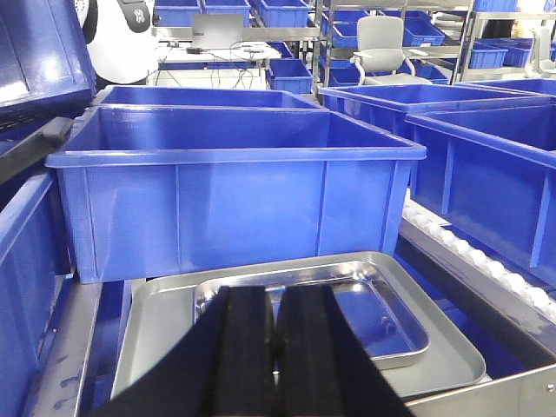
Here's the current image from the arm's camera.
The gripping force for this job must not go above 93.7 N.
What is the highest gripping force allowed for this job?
93.7 N
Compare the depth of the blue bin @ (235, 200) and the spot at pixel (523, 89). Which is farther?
The spot at pixel (523, 89)
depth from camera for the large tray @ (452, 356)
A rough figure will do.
~43cm
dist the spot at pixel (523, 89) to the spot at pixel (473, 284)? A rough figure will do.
~96cm
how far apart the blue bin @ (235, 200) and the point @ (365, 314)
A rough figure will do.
~21cm
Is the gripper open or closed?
Closed, or nearly so
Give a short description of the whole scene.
A grey, rounded rectangular piece with a blue area in its middle lies in front of a dark gripper. Several blue bins stand behind it and to the sides, with a row of pale rollers on the right. More blue containers and some pale chairs are visible in the background.
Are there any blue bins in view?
Yes, there are blue bins in view.
